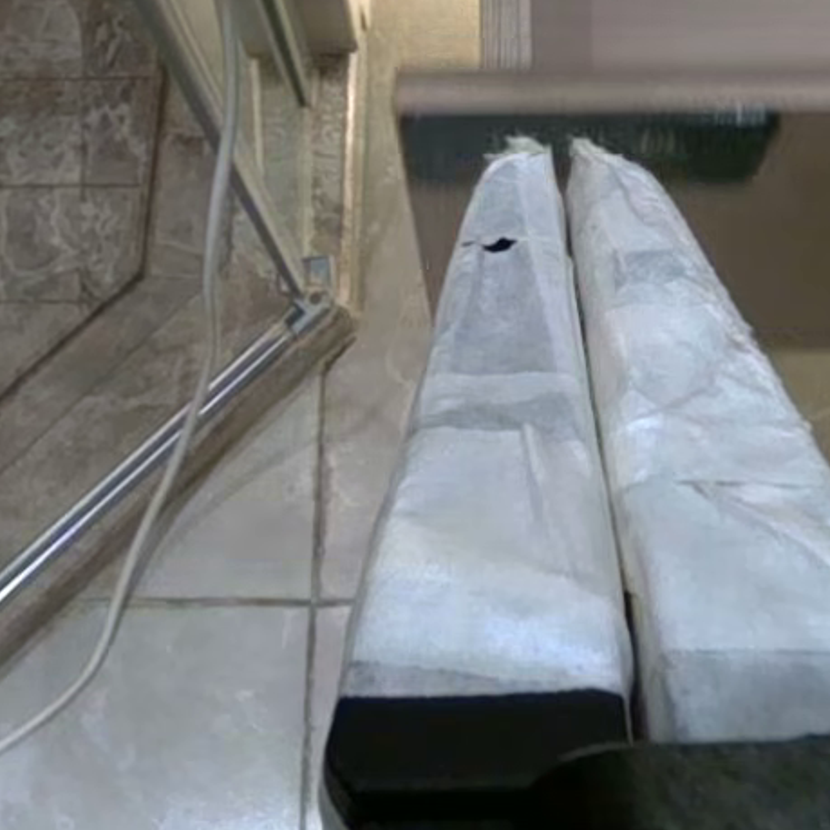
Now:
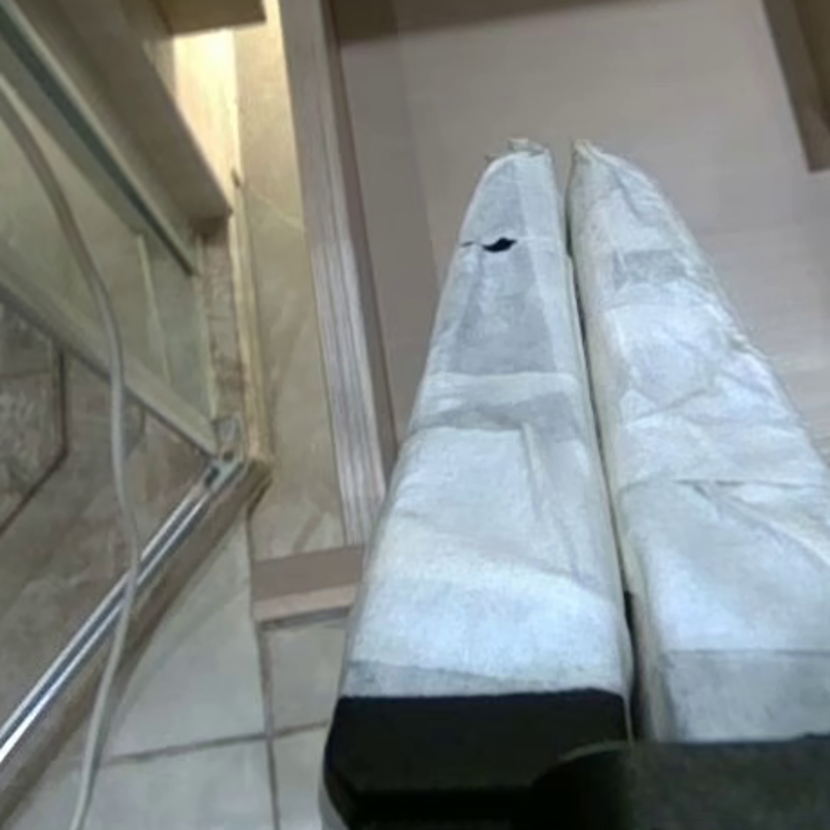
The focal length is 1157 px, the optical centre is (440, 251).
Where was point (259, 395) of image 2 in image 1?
[356, 244]
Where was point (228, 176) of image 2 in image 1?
[358, 15]
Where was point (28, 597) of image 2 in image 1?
[81, 414]
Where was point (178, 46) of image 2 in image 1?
out of view
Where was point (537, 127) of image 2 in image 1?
out of view
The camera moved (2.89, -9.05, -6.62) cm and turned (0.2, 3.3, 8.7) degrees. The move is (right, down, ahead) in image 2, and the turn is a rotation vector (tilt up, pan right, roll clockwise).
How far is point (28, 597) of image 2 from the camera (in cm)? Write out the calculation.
Same point in image 1: (81, 414)
Lens distortion: small
With the camera's turn undone = (81, 414) rotated by (-0.2, -3.3, -8.7) degrees = (37, 480)
Shift in y = 480 - 597 = -117 px
Pixels from centre = 480 - 251 = 229 px
Depth = (focal length * move down - pixels from centre * move ahead) / shift = (1157 * (-9.05) - 229 * (-6.62)) / (-117) = (-10470.85 - (-1515.98)) / (-117) = -8954.87 / (-117) = 76.5 cm
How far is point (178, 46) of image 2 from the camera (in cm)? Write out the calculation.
Same point in image 1: out of view, so can't triangulate
Depth by eye: about 70.3 cm
